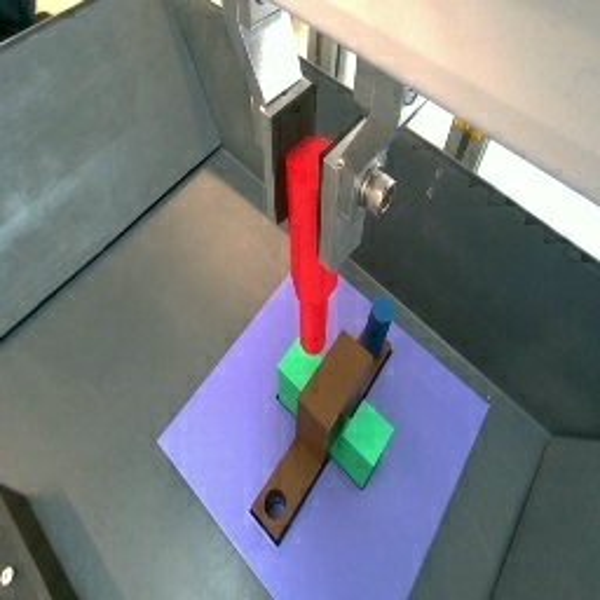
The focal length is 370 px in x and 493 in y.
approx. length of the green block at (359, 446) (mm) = 55
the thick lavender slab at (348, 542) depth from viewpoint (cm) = 30.8
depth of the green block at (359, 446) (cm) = 28.7
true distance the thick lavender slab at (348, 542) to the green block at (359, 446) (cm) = 7.1
